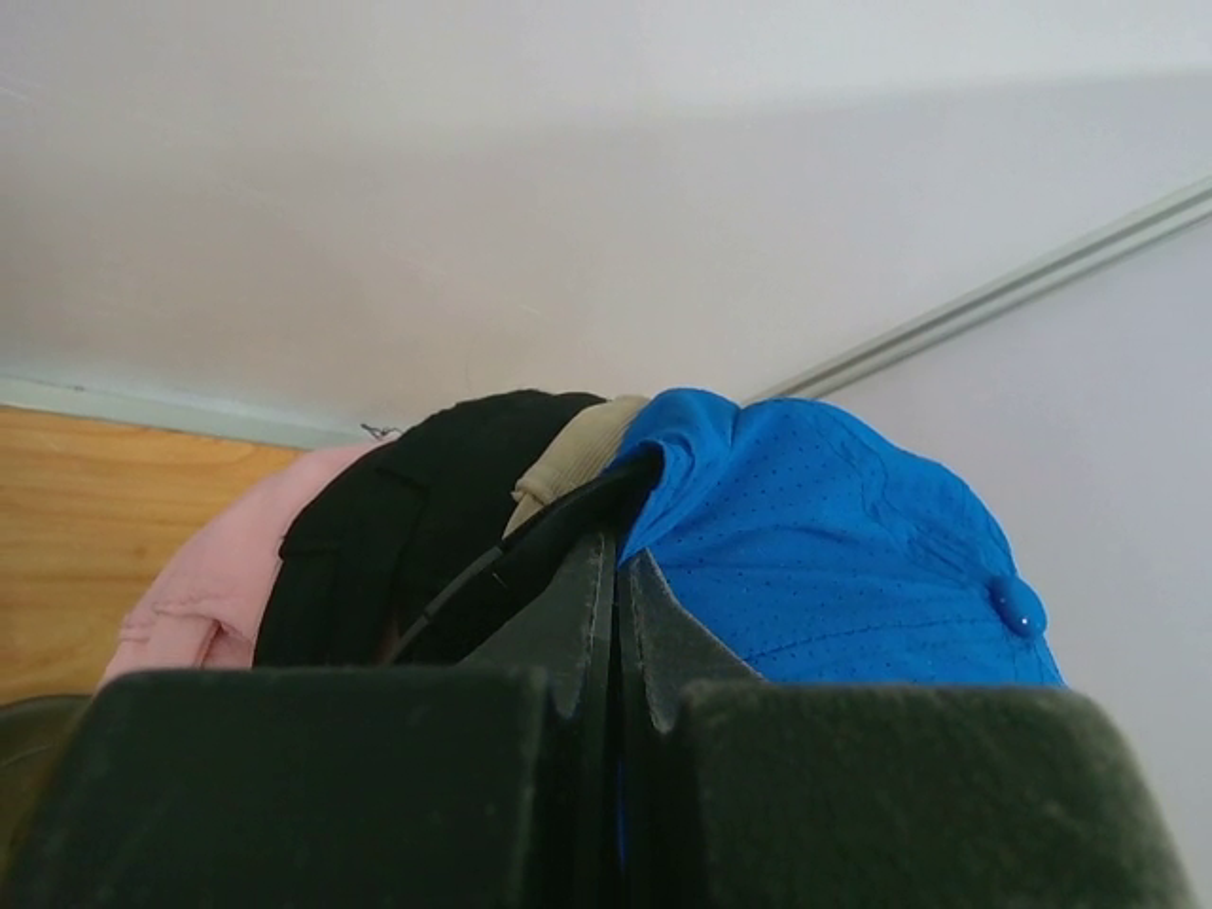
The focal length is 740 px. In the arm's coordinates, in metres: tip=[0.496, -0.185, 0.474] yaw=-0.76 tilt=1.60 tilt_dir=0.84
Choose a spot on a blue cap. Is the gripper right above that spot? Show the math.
Blue cap: pixel (826, 550)
Going straight down, the gripper lands at: (614, 553)
Offset right in the picture: about 0.039 m
Offset up in the picture: about 0.011 m
Picture right, in the arm's axes = (cos(yaw), sin(yaw)) = (cos(-0.76), sin(-0.76)) = (0.725, -0.689)
Picture up, in the arm's axes = (-sin(yaw), cos(yaw)) = (0.689, 0.725)
Move = offset right * picture right + offset up * picture up = 0.039 * (0.725, -0.689) + 0.011 * (0.689, 0.725) = (0.036, -0.019) m
Target = tip + move = (0.496, -0.185) + (0.036, -0.019) = (0.532, -0.204) m
Length of the move = sqrt(0.036^2 + (-0.019)^2) = 0.041 m
Lined up (within 0.02 m)? 0.041 >= 0.02, so no
